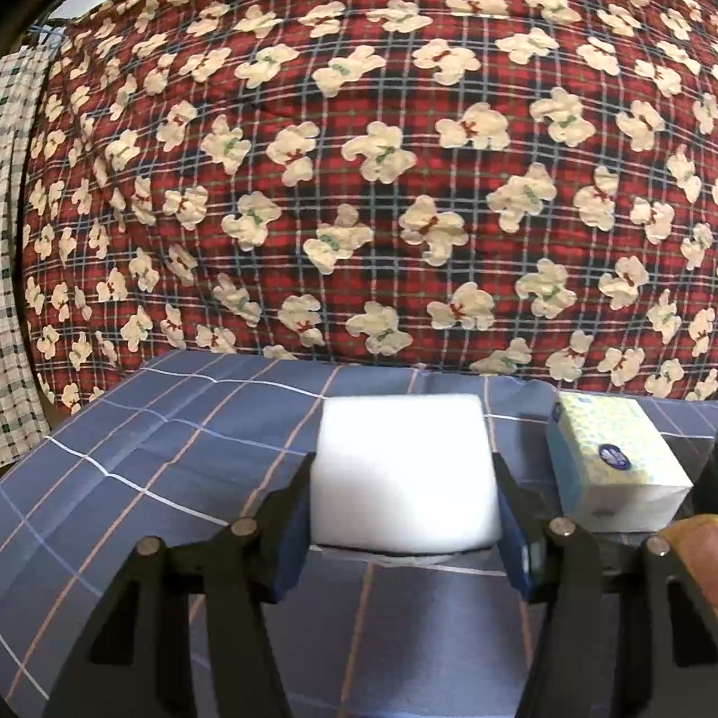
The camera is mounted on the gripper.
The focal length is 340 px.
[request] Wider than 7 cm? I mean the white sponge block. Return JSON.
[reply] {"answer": false}
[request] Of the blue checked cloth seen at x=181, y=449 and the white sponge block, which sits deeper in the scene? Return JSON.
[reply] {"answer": "blue checked cloth"}
